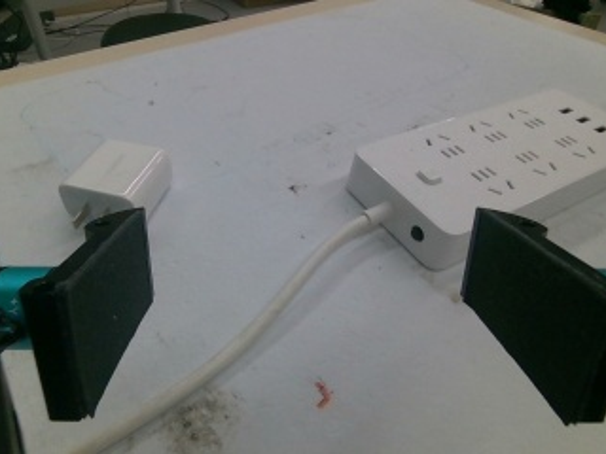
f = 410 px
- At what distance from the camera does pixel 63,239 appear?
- 22.1 cm
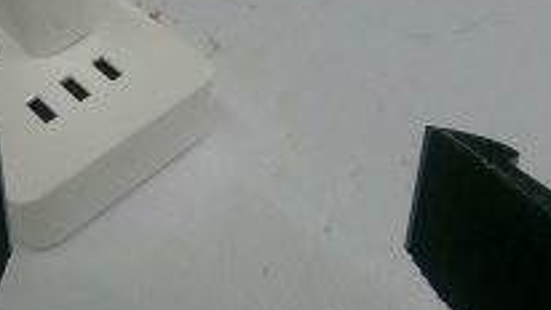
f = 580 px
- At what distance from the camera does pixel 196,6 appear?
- 26.9 cm
